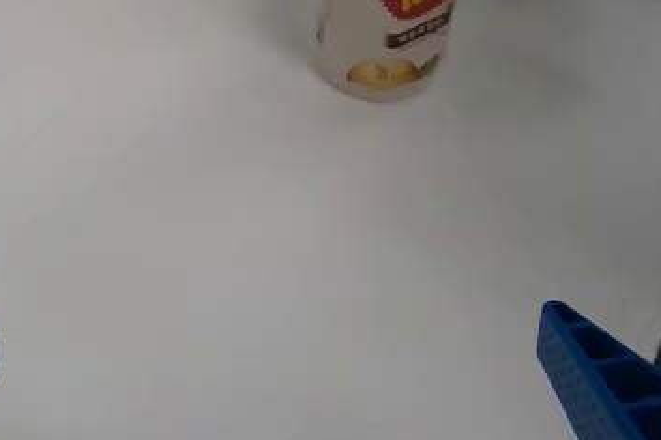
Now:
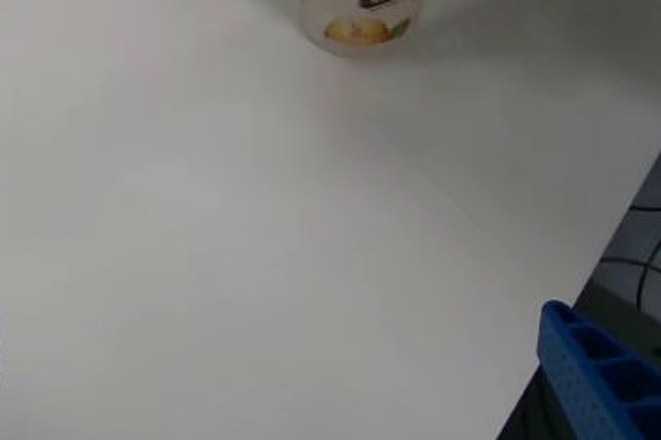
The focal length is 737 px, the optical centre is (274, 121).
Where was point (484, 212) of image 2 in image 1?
[544, 260]
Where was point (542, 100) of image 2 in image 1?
[588, 130]
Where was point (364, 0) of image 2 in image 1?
[390, 40]
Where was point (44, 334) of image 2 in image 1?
out of view
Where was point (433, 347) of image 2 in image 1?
[510, 421]
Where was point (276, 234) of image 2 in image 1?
[319, 304]
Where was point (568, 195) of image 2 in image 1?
[633, 234]
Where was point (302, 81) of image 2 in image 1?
[328, 130]
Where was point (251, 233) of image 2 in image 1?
[291, 304]
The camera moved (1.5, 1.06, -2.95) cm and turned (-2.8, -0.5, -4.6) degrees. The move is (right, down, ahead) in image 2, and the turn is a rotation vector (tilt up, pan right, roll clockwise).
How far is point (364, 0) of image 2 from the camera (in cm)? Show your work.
In image 1: (390, 40)
Lens distortion: small
Without the rotation = (390, 40) rotated by (2.8, 0.5, 4.6) degrees = (405, 13)
Shift in x = 405 - 364 = 41 px
Pixels from centre = 405 - 274 = 131 px
Depth = (focal length * move right - pixels from centre * move ahead) / shift = (737 * 1.5 - 131 * (-2.95)) / 41 = (1105.5 - (-386.45)) / 41 = 1491.95 / 41 = 36.4 cm
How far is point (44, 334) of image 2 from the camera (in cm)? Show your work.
In image 1: out of view, so can't triangulate
Depth: about 31.6 cm
